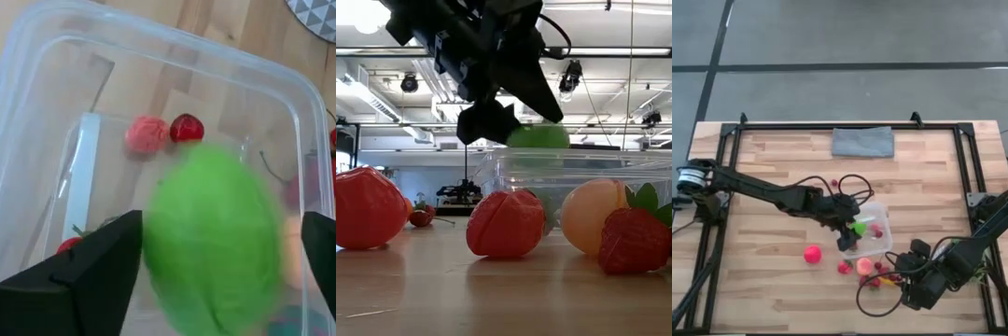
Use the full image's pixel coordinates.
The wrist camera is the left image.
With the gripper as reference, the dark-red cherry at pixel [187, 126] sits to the left.
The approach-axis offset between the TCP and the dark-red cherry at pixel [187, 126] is 10 cm.
